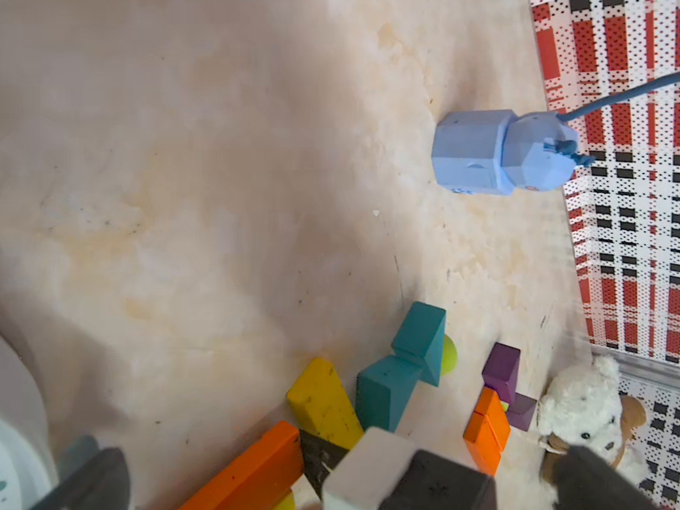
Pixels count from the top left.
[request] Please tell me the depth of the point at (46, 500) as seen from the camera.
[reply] 8.1cm
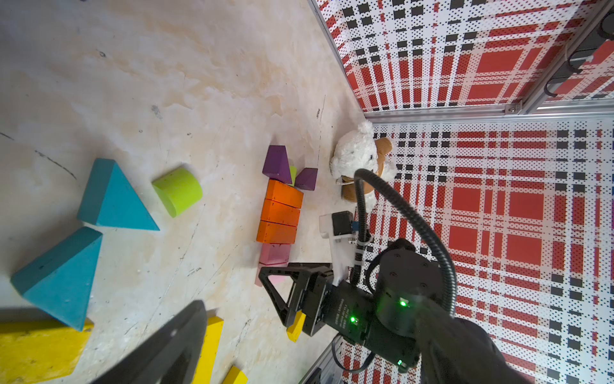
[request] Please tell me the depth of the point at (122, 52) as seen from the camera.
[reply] 16.2cm
